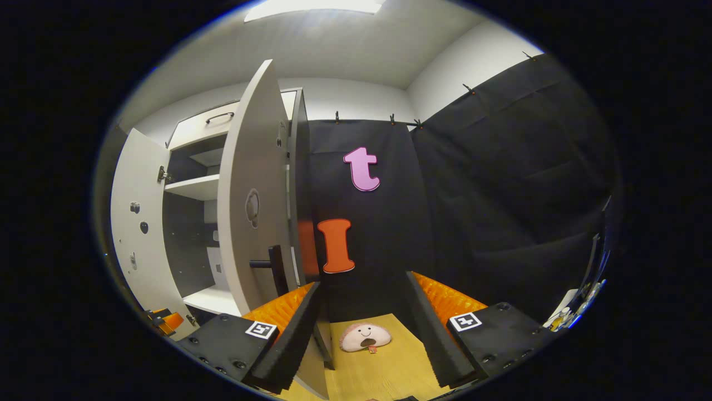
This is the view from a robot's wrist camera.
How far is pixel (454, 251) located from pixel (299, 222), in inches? Somewhere around 31.2 in.
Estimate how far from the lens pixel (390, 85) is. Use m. I'd say 1.856 m.
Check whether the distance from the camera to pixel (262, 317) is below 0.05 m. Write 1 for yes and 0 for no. 0
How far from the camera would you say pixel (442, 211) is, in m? I'd estimate 0.893 m.
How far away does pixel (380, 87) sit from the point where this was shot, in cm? Looks like 180.0 cm.
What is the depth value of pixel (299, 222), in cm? Roughly 41.6 cm from the viewpoint.
